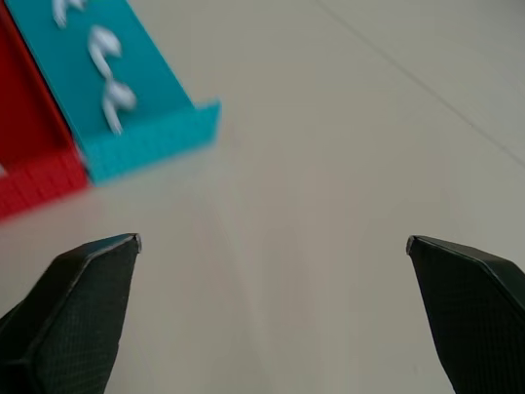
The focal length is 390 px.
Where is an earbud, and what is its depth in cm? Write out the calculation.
Pixel: (104, 44)
Endpoints: (90, 52), (121, 52)
Apparent size = 121 − 90 = 31 px
Actual size ≈ 2.1 cm
Depth = focal length × actual size ÷ apparent size = 390 × 2.1 ÷ 31 = 26.4 cm
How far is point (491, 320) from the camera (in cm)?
6.8
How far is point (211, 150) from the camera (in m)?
0.264
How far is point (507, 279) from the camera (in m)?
0.069
